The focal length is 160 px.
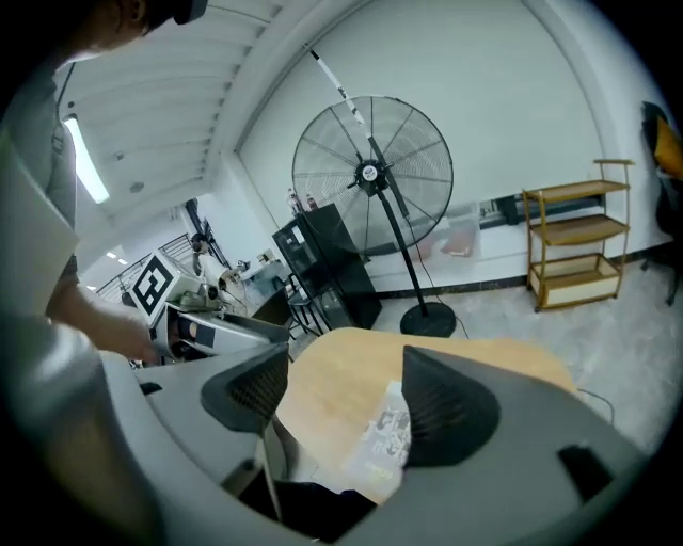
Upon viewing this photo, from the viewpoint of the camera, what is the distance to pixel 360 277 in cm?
130.0

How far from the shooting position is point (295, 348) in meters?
1.51

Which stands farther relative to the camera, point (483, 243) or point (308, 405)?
point (483, 243)

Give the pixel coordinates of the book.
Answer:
(385, 435)

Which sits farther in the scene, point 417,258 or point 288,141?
point 288,141

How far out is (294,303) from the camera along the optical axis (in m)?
1.49

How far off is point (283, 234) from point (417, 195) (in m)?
0.87

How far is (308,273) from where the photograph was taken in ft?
3.88

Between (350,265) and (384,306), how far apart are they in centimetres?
57.1

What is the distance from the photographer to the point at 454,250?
89.3 centimetres

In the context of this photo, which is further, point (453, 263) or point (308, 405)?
point (453, 263)

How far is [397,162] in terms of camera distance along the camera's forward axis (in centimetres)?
60.6

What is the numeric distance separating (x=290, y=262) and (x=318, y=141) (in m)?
0.86

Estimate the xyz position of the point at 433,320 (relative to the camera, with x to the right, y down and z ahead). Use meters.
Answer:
(0.643, 0.359, 1.003)

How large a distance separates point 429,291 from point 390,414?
3.721 ft

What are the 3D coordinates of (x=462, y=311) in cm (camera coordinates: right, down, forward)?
(86.6, 30.7, 97.0)

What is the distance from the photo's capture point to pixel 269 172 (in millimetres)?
1778

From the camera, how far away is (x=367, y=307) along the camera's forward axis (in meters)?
1.31
